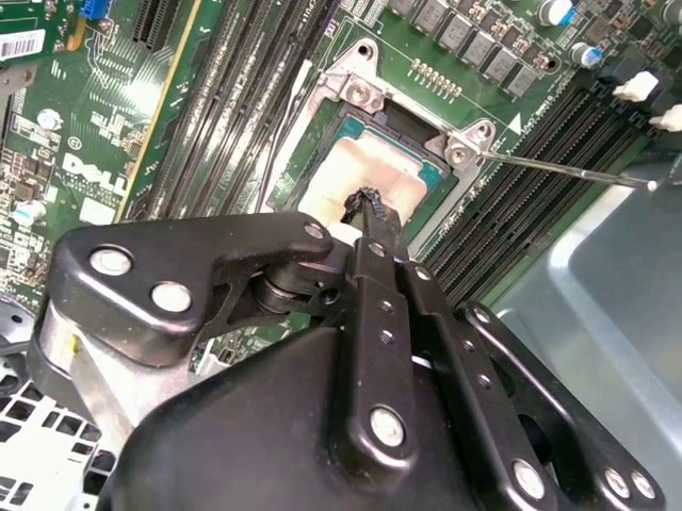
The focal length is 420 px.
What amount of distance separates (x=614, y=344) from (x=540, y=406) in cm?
6.8

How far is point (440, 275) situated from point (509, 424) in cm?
12.8

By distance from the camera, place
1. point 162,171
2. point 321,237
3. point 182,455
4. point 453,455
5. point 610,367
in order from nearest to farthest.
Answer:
point 182,455 < point 453,455 < point 321,237 < point 610,367 < point 162,171

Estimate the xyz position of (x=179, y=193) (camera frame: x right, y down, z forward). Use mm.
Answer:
(-67, -25, 177)

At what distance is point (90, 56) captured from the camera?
152 mm

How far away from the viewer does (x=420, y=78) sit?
0.517 feet

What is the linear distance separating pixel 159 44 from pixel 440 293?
128 mm

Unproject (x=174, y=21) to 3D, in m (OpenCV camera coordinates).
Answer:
(-0.058, -0.081, 0.147)

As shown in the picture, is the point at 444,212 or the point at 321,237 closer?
the point at 321,237

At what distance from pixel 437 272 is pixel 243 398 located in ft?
0.501

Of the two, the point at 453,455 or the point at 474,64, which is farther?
the point at 474,64

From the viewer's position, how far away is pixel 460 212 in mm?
188

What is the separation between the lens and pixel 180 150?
0.168m

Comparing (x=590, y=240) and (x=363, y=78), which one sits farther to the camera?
(x=590, y=240)

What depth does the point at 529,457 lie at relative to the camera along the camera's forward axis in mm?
73

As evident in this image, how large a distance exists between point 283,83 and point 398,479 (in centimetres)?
13.9

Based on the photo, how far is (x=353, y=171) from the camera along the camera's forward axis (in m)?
0.169

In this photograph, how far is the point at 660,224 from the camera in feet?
0.523

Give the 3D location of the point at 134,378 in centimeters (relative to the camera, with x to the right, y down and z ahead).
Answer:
(-3.2, 2.0, 6.5)

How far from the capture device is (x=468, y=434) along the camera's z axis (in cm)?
7.6

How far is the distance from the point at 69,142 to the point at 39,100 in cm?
1.7

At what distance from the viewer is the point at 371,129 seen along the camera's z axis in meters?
0.164

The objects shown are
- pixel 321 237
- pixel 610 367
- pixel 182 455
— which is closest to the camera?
pixel 182 455
